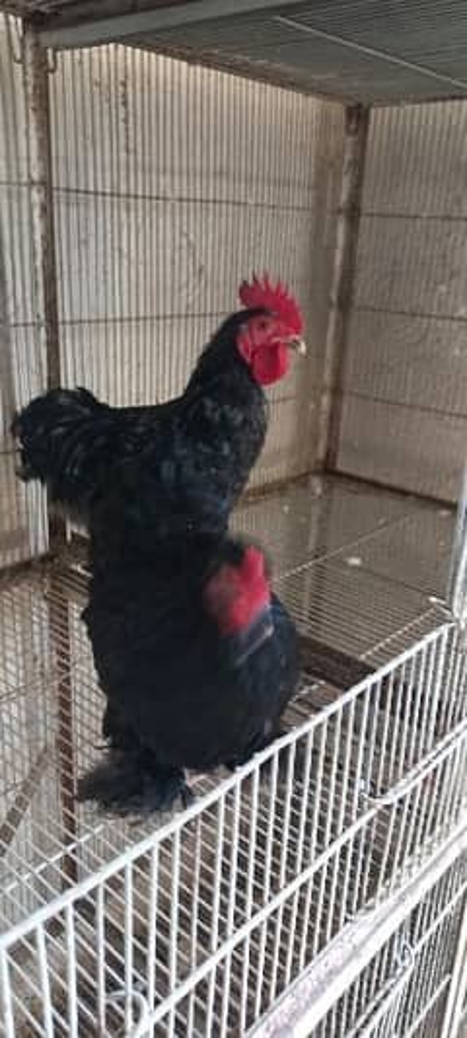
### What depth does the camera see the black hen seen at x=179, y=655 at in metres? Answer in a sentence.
The estimated depth of the black hen seen at x=179, y=655 from the camera is 0.847 m.

